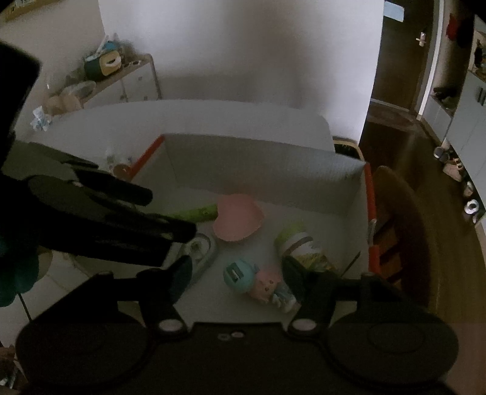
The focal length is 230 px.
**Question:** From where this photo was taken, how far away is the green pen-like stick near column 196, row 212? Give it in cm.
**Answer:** Around 31.7 cm.

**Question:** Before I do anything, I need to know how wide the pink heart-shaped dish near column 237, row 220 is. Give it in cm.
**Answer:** Around 6.2 cm.

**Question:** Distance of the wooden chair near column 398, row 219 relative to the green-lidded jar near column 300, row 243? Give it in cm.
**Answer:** Around 21.5 cm.

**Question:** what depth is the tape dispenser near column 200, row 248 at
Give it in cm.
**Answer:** Around 28.1 cm.

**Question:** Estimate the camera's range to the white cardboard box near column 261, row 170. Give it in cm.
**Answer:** Around 29.3 cm.

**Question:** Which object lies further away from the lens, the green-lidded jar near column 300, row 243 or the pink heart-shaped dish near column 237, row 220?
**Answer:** The pink heart-shaped dish.

